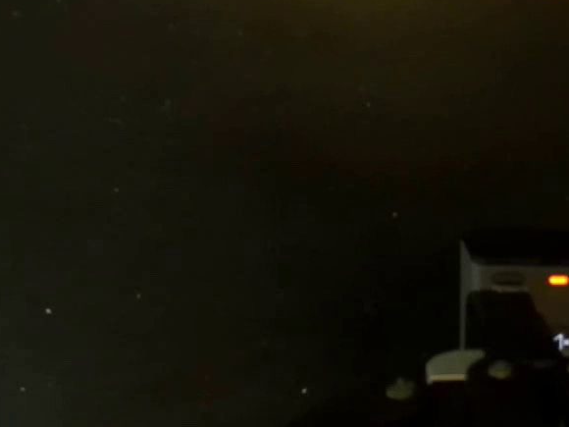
Give me the depth of the orange indicator light @ (559, 281).
roughly 6.9 inches
How far into the scene is pixel (291, 130), counting from the camera?
roughly 7.7 inches
Say the depth of pixel (476, 109).
roughly 7.5 inches
Would you say pixel (530, 104) sits under 4 inches away from the camera? True or false?
false
Give an estimate of the distance between pixel (359, 337) and pixel (476, 109).
roughly 2.7 inches
Find the distance between pixel (390, 84) and the camera.
roughly 7.6 inches
Give me the range from the camera to pixel (274, 352).
roughly 7.8 inches
i need the depth for pixel (91, 71)
roughly 8.0 inches
